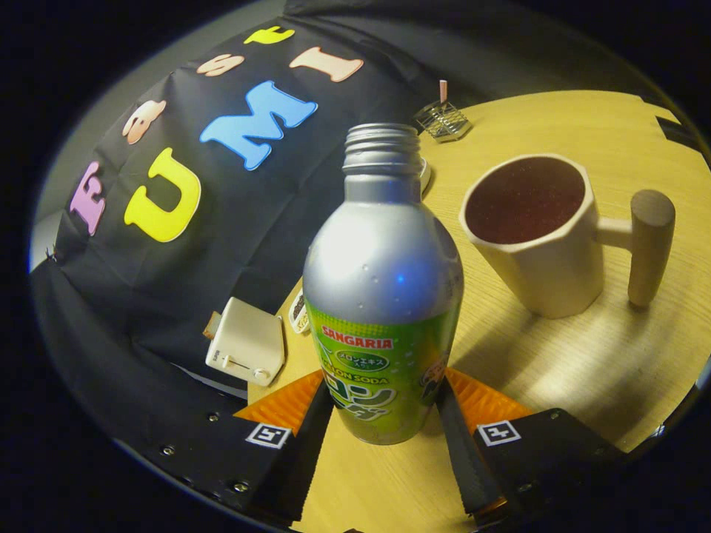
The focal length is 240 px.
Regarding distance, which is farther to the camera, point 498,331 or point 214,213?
point 214,213

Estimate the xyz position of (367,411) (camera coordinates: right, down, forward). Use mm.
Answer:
(4, 81, 98)

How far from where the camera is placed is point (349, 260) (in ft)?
0.243

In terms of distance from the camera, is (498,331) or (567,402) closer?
(567,402)

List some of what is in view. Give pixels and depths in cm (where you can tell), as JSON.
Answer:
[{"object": "black cloth wall", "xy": [215, 244], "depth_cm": 67.9}, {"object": "small wire rack", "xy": [443, 121]}, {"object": "silver bottle", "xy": [381, 296], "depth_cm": 7.1}, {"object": "small packet", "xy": [298, 311], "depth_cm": 51.5}, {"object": "wooden table", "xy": [570, 363], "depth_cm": 12.0}, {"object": "cream cup", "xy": [555, 274], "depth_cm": 10.7}]

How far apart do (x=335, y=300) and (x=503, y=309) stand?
0.198 m

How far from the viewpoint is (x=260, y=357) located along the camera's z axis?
0.420m

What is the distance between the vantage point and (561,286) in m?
0.115

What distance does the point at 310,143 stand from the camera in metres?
0.686

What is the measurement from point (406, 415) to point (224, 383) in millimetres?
982

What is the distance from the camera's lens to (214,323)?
46.9 centimetres

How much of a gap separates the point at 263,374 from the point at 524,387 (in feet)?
1.465

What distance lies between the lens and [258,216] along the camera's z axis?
0.702 metres

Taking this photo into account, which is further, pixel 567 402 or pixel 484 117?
pixel 484 117

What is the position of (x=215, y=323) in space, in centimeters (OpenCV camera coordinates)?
(-32.1, 14.0, 47.3)

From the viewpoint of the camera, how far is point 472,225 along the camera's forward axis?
14.3 cm

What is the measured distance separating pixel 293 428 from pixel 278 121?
0.878 m

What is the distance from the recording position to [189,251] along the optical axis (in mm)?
654
